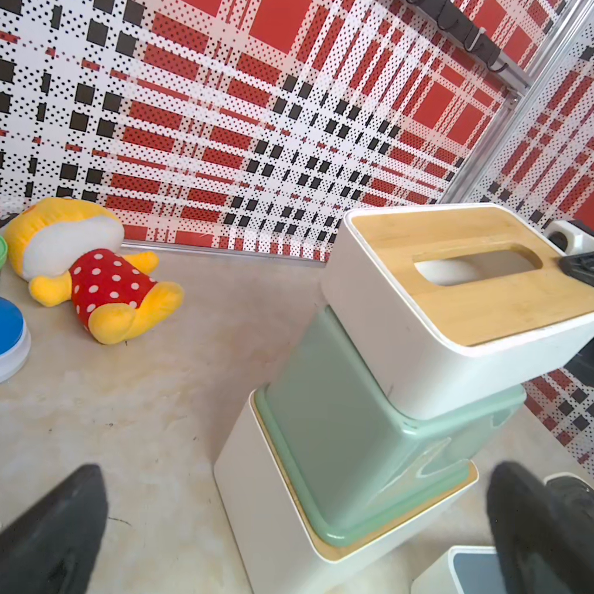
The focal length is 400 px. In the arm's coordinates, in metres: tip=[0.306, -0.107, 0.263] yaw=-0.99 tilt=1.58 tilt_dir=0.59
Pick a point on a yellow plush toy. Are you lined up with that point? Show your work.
Yellow plush toy: pixel (65, 235)
Spot straight below the gripper: below the image
Gap right in the image ≈ -0.193 m
Gap up in the image ≈ 0.320 m
Image right, in the arm's axes = (cos(yaw), sin(yaw)) = (cos(-0.99), sin(-0.99)) = (0.549, -0.836)
Image up, in the arm's axes = (-sin(yaw), cos(yaw)) = (0.836, 0.549)
Move = gap right · image right + gap up · image up = -0.193 · (0.549, -0.836) + 0.320 · (0.836, 0.549) = (0.162, 0.337) m
Target = tip + move = (0.306, -0.107) + (0.162, 0.337) = (0.468, 0.230) m
Distance to move = √(0.162² + 0.337²) = 0.374 m
Lined up (within 0.02 m)? 0.374 ≥ 0.02, so no
